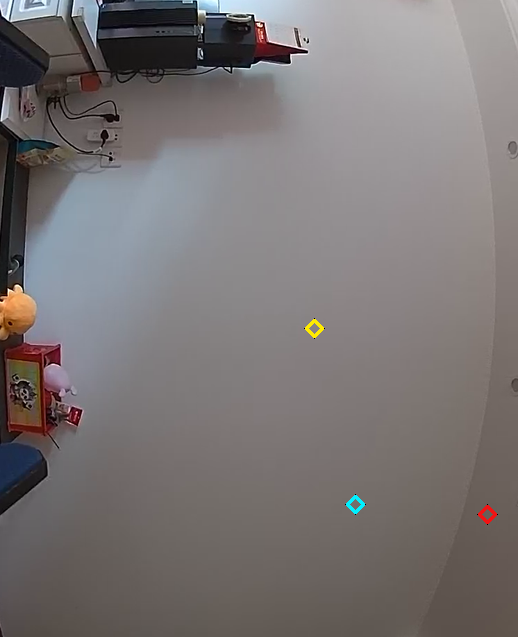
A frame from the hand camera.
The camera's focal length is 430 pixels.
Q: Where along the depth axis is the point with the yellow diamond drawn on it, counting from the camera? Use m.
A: 1.78
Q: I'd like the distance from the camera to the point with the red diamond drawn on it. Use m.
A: 1.82
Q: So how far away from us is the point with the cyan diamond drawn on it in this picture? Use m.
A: 1.92
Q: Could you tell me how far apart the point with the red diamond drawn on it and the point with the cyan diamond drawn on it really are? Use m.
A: 0.74
